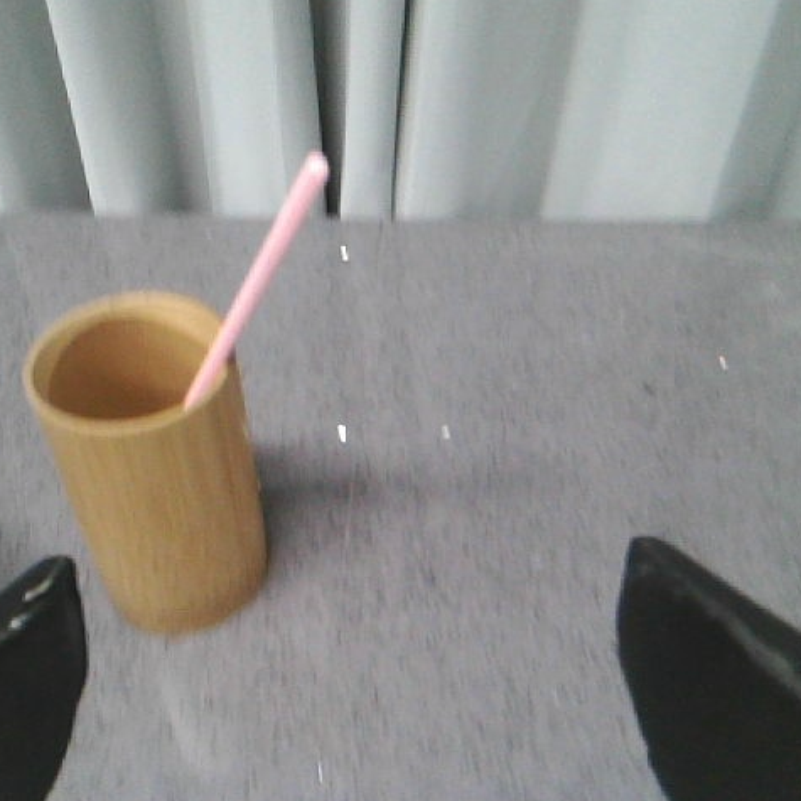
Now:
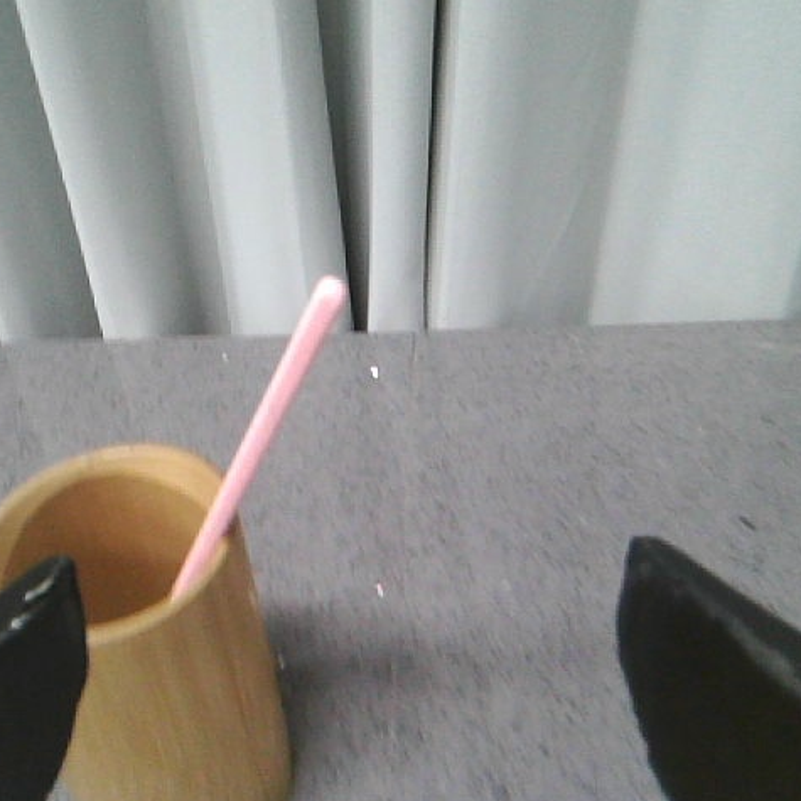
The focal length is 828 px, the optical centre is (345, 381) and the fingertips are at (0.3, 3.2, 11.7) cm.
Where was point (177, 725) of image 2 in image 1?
[186, 504]
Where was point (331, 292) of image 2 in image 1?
[316, 168]
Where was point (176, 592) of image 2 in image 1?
[188, 400]
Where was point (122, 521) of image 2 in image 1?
[137, 357]
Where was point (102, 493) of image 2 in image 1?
[121, 333]
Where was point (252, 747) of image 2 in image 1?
[240, 532]
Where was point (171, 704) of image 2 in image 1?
[181, 486]
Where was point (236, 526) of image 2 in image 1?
[234, 359]
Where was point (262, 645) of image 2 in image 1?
[249, 458]
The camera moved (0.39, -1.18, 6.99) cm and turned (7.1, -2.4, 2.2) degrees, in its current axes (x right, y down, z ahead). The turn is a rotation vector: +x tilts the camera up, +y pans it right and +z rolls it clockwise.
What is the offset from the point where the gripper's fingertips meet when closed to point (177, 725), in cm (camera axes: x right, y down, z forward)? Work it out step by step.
Match in image 1: (186, 504)
Lens distortion: small
With the camera's turn undone = (186, 504) rotated by (-7.1, 2.4, -2.2) degrees = (225, 616)
Parallax in y = 616 - 725 = -109 px
Pixels from centre = 616 - 381 = 235 px
Depth = (focal length · move down - pixels from centre · move ahead) / parallax = (828 · (-1.18) - 235 · 6.99) / (-109) = (-977.04 - 1642.65) / (-109) = -2619.69 / (-109) = 24.0 cm
Right of the camera = (x - centre x) · depth / focal length = (177 - 345) · 24.0 / 828 = -4.9 cm
Down from the camera = (y - centre y) · depth / focal length = (725 - 381) · 24.0 / 828 = 10.0 cm
Offset = (right, down, depth) - fingertips = (-4.9, 10.0, 24.0) - (0.3, 3.2, 11.7) = (-5.2, 6.8, 12.3) cm
Between the fingers? no
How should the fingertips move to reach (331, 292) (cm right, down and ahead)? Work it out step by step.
Match in image 1: (316, 168)
Lens distortion: small, but there's too little parallax to triangulate reliably
Estimated depth ≈ 20.4 cm
Right of the camera = (x - centre x) · depth / focal length = (331 - 345) · 20.4 / 828 = -0.3 cm
Down from the camera = (y - centre y) · depth / focal length = (292 - 381) · 20.4 / 828 = -2.2 cm
Offset = (right, down, depth) - fingertips = (-0.3, -2.2, 20.4) - (0.3, 3.2, 11.7) = (-0.6, -5.4, 8.7) cm
Between the fingers? no
